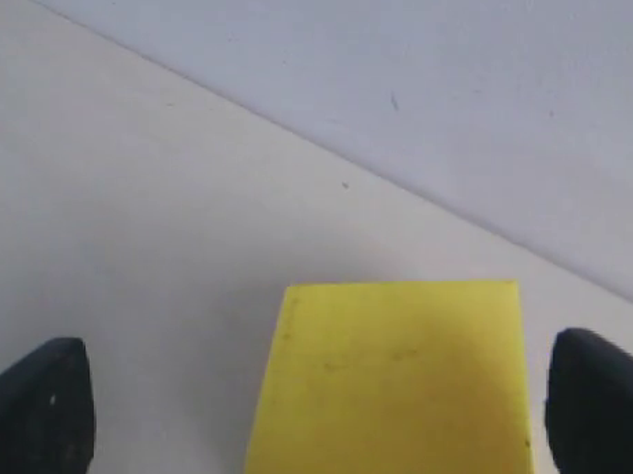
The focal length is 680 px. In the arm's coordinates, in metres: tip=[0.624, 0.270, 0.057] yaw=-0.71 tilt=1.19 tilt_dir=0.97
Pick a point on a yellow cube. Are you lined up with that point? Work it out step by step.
Yellow cube: pixel (389, 407)
Going straight down, the gripper lands at: (347, 443)
Error right in the image ≈ 0.010 m
Error up in the image ≈ 0.007 m
Image right, in the arm's axes = (cos(yaw), sin(yaw)) = (cos(-0.71), sin(-0.71)) = (0.758, -0.652)
Image up, in the arm's axes = (-sin(yaw), cos(yaw)) = (0.652, 0.758)
Move = error right × image right + error up × image up = 0.010 × (0.758, -0.652) + 0.007 × (0.652, 0.758) = (0.012, -0.001) m
Target = tip + move = (0.624, 0.270) + (0.012, -0.001) = (0.636, 0.269) m
Distance to move = √(0.012² + (-0.001)²) = 0.012 m
Lined up (within 0.02 m)? 0.012 < 0.02, so yes
